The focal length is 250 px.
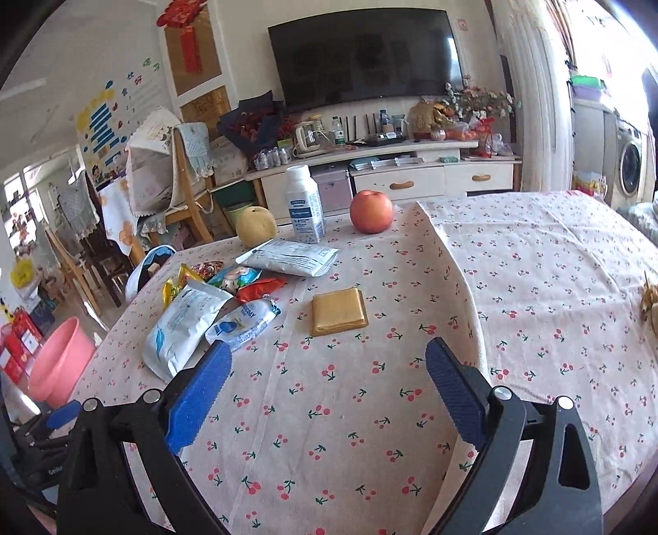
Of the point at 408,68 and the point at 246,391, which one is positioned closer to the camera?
the point at 246,391

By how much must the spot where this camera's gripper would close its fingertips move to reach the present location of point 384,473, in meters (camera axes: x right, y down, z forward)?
(0.037, 0.106, 0.006)

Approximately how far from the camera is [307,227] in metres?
0.433

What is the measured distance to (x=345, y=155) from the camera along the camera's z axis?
4.412 ft

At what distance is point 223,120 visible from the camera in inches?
52.12

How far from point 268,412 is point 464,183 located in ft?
5.287

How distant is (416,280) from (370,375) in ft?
0.475

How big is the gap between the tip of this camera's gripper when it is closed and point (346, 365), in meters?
0.111

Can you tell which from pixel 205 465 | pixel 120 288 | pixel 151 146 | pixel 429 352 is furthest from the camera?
pixel 120 288

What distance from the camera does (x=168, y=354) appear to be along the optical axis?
0.800 ft

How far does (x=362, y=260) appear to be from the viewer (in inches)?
14.55

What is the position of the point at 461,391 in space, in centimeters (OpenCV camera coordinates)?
(4.5, 4.1, 7.3)

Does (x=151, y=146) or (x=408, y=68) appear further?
(x=408, y=68)

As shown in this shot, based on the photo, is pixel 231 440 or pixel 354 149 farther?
pixel 354 149

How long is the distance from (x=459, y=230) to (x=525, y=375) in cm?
27.3

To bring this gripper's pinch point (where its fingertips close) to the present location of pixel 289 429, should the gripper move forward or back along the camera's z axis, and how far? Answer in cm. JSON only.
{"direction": "forward", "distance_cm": 5.1}

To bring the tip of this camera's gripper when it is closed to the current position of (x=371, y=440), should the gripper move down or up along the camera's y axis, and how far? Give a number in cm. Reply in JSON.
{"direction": "down", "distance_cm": 9.1}

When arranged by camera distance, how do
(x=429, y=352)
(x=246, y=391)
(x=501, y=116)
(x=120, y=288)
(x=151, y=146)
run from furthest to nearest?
(x=120, y=288) → (x=501, y=116) → (x=151, y=146) → (x=246, y=391) → (x=429, y=352)

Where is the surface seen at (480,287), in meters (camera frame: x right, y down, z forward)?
(0.179, 0.018, 0.265)

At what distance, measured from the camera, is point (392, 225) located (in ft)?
1.442

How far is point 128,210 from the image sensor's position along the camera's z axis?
109.1 centimetres

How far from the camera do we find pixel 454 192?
4.573 feet

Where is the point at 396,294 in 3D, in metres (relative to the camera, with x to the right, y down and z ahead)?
(0.077, 0.026, 0.292)

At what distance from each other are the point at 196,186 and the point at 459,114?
1781mm

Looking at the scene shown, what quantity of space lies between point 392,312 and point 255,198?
4.950ft

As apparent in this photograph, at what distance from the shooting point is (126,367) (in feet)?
0.859

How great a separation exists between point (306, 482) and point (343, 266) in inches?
11.11
